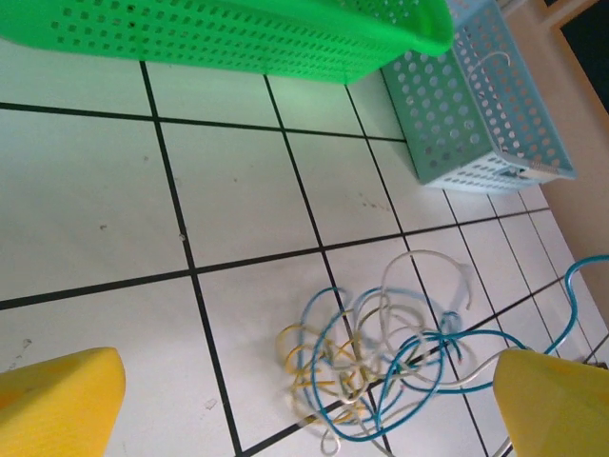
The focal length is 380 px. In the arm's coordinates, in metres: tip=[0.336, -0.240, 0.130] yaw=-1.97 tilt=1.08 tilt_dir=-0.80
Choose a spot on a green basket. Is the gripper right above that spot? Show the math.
Green basket: pixel (324, 40)
Where the gripper would land: (159, 397)
Gap right in the picture ≈ 0.051 m
Gap up in the picture ≈ 0.227 m
Picture right, in the arm's axes = (cos(yaw), sin(yaw)) = (cos(-1.97), sin(-1.97)) = (-0.389, -0.921)
Picture up, in the arm's axes = (-sin(yaw), cos(yaw)) = (0.921, -0.389)
Move = gap right * picture right + gap up * picture up = 0.051 * (-0.389, -0.921) + 0.227 * (0.921, -0.389) = (0.189, -0.135) m
Target = tip + move = (0.336, -0.240) + (0.189, -0.135) = (0.525, -0.375) m
Length of the move = sqrt(0.189^2 + (-0.135)^2) = 0.232 m
Lined up (within 0.02 m)? 0.232 >= 0.02, so no
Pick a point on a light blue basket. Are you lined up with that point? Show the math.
Light blue basket: pixel (481, 133)
Where the gripper would land: (159, 397)
Gap right in the picture ≈ 0.213 m
Gap up in the picture ≈ 0.217 m
Picture right, in the arm's axes = (cos(yaw), sin(yaw)) = (cos(-1.97), sin(-1.97)) = (-0.389, -0.921)
Picture up, in the arm's axes = (-sin(yaw), cos(yaw)) = (0.921, -0.389)
Move = gap right * picture right + gap up * picture up = 0.213 * (-0.389, -0.921) + 0.217 * (0.921, -0.389) = (0.117, -0.281) m
Target = tip + move = (0.336, -0.240) + (0.117, -0.281) = (0.453, -0.521) m
Length of the move = sqrt(0.117^2 + (-0.281)^2) = 0.304 m
Lined up (within 0.02 m)? 0.304 >= 0.02, so no
